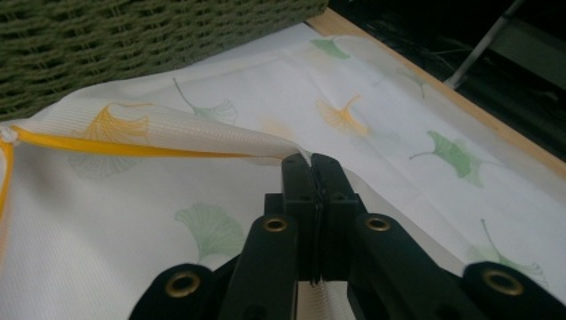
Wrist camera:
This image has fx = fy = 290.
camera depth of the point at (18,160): 196 mm
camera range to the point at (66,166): 205 mm
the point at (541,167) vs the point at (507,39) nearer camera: The point at (541,167)
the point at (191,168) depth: 223 mm
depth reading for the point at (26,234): 176 mm
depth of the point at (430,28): 1517 mm
